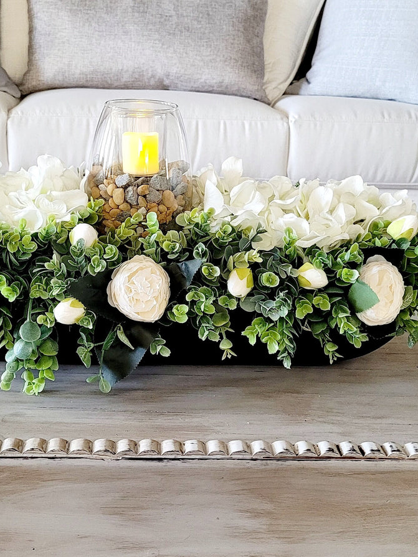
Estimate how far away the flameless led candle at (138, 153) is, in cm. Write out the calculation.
Endpoints: (140, 132), (140, 176)
Physical size ≈ 5.0 cm
Apparent size = 176 − 132 = 44 px
Focal length ≈ 690 px
Depth = focal length × physical size ÷ apparent size = 690 × 5.0 ÷ 44 = 78.4 cm
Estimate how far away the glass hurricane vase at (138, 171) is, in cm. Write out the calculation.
Endpoints: (114, 99), (114, 228)
Physical size ≈ 14.8 cm
Apparent size = 228 − 99 = 129 px
Depth = focal length × physical size ÷ apparent size = 690 × 14.8 ÷ 129 = 79.2 cm
